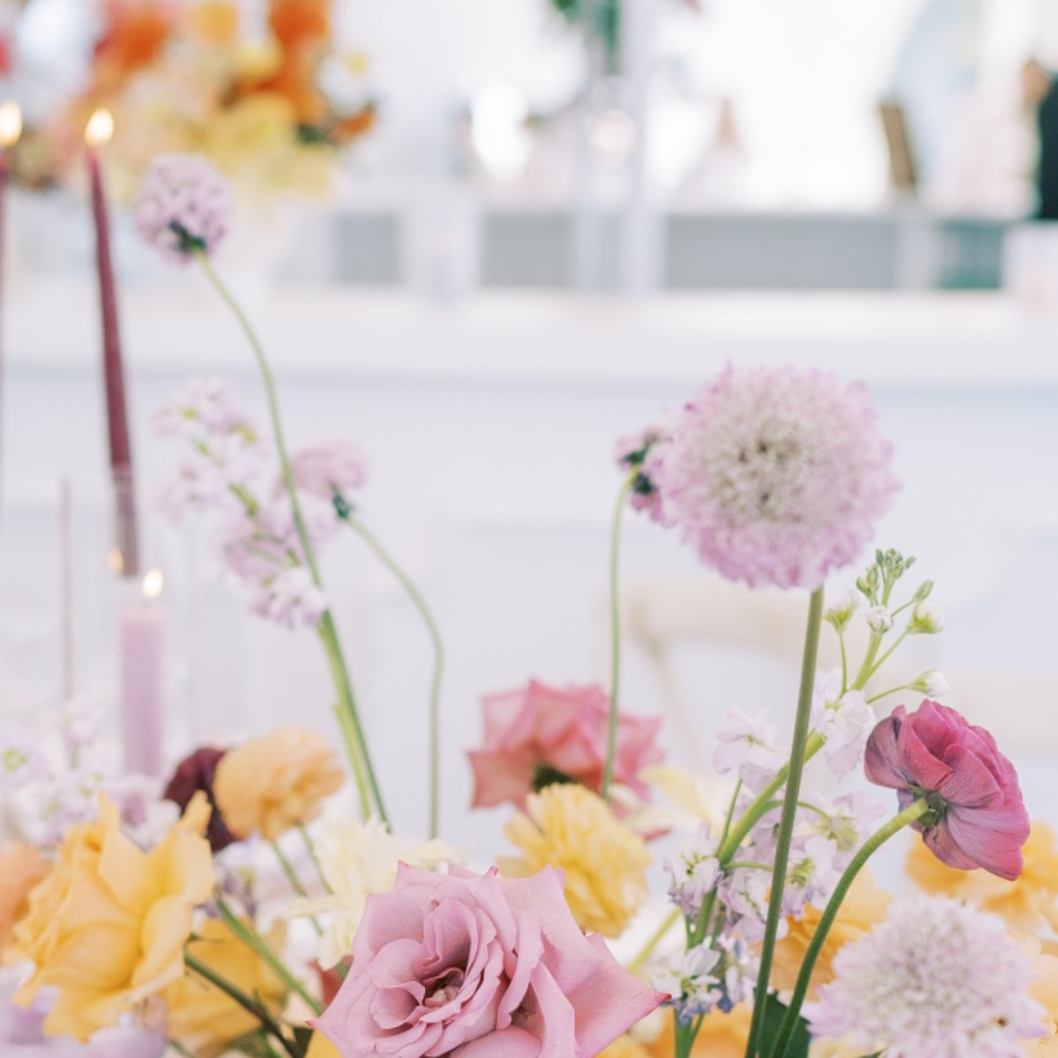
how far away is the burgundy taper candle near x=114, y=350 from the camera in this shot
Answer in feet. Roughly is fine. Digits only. 5
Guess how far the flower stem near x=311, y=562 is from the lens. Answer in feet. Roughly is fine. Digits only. 5
